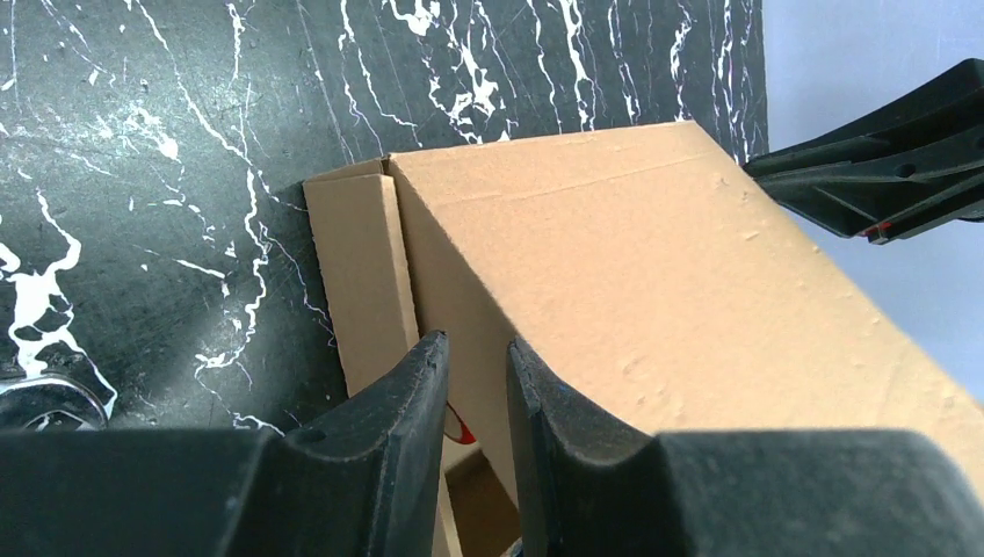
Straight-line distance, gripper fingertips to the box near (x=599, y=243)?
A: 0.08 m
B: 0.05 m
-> A
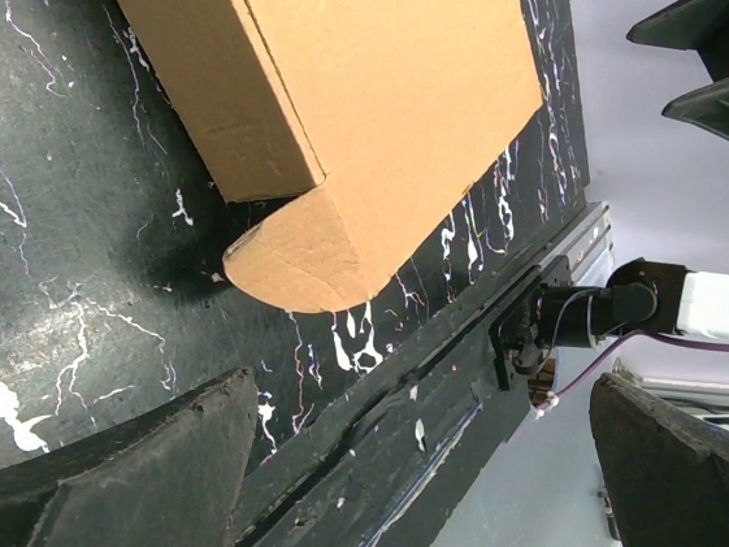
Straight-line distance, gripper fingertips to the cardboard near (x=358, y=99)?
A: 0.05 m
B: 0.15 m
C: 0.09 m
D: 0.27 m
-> B
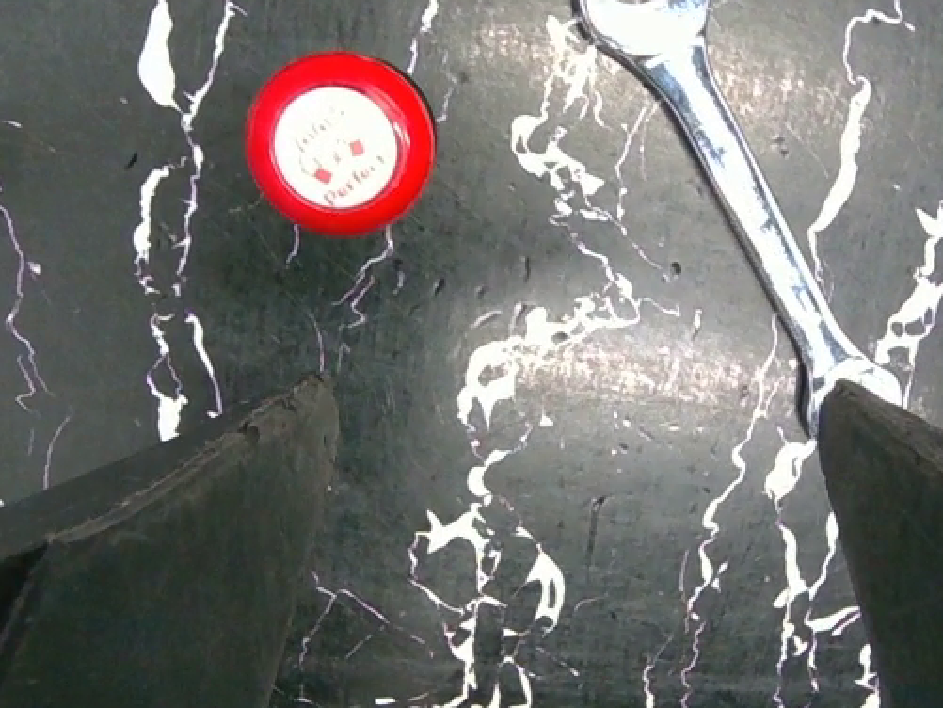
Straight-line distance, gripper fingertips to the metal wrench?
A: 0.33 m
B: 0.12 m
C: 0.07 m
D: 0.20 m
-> B
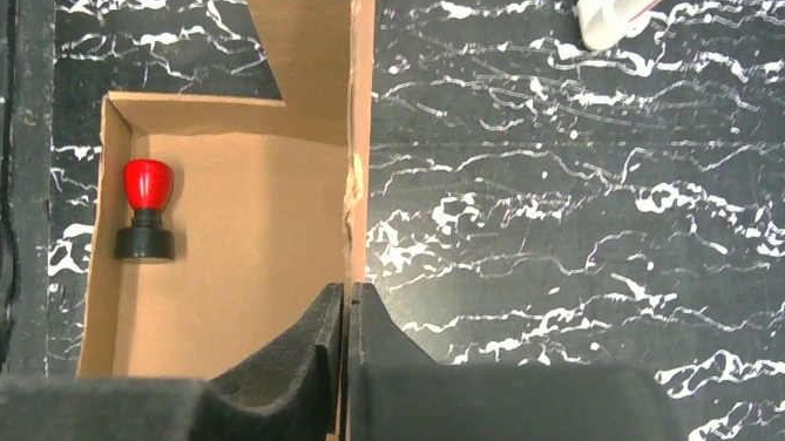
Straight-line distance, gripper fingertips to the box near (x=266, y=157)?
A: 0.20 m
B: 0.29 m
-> B
